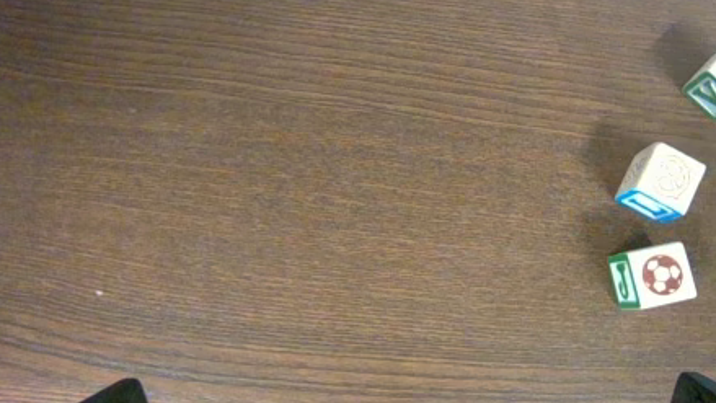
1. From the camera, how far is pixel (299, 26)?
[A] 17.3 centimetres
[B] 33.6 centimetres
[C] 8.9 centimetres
B
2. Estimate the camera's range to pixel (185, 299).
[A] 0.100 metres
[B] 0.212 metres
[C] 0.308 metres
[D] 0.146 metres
C
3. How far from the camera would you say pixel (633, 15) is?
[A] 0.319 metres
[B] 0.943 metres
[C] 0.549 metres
A
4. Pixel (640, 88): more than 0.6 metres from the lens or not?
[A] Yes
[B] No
B
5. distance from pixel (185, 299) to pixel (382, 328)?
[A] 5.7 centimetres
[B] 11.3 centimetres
B
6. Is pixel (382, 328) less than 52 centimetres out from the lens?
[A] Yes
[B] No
A
